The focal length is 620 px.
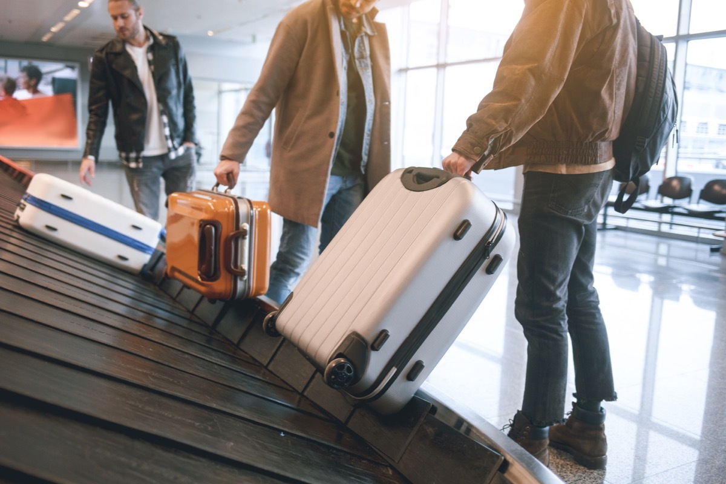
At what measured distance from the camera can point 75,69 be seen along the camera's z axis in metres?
19.8

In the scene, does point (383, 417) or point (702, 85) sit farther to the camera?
point (702, 85)

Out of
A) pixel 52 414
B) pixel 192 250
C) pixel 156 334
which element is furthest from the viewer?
pixel 192 250

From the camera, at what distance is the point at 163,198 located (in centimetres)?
959

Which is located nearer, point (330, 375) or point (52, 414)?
point (52, 414)

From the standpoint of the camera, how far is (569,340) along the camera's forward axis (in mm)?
3508

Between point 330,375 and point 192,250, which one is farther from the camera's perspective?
point 192,250

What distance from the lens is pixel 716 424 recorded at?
227 centimetres

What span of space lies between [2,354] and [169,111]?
118 inches

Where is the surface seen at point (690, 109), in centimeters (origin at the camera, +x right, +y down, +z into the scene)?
(467, -190, 882)

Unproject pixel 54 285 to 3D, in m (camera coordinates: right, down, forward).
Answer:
(-0.98, 0.14, 1.96)

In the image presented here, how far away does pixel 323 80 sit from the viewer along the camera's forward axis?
2.46 metres

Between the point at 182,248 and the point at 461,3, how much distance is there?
39.0ft

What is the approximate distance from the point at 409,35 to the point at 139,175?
478 inches

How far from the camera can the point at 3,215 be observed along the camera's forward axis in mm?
3164

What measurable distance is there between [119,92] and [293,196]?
198 centimetres

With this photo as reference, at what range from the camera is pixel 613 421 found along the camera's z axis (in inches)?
89.1

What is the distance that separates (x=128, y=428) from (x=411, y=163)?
1534cm

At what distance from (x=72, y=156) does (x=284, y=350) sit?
21.3 meters

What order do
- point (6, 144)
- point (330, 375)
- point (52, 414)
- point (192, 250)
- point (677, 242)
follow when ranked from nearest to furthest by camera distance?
point (52, 414), point (330, 375), point (192, 250), point (677, 242), point (6, 144)

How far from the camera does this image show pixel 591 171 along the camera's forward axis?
1736mm

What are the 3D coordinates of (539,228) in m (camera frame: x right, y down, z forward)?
(0.50, -0.04, 1.75)

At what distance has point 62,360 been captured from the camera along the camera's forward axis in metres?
1.19
